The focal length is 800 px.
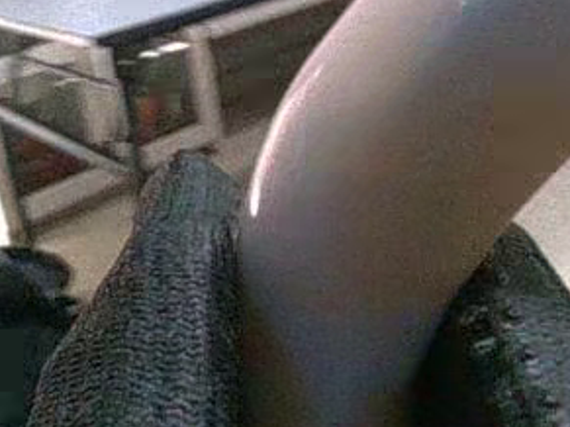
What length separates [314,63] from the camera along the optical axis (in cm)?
7.4

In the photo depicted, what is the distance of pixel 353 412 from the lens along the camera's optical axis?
7.5 cm

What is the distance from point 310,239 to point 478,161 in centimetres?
1.6

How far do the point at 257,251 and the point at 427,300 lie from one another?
15 mm

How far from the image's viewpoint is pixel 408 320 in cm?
7.0

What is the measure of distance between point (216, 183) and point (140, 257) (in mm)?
19

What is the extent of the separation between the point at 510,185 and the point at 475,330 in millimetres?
13

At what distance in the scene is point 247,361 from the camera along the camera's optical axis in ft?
0.248

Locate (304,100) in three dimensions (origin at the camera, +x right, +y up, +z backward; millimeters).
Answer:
(2, 10, -71)

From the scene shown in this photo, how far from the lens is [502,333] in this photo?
0.067 meters

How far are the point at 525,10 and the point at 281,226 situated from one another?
0.027 m

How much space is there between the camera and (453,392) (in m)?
0.070

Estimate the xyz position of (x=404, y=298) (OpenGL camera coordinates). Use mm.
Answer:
(10, -7, -69)

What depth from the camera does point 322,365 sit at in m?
0.073

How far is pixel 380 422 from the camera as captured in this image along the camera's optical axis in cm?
7.6

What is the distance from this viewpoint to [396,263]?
6.8 cm

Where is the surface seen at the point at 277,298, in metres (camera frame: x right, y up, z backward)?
(-0.001, -0.007, -0.072)

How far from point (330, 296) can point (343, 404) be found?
0.037ft
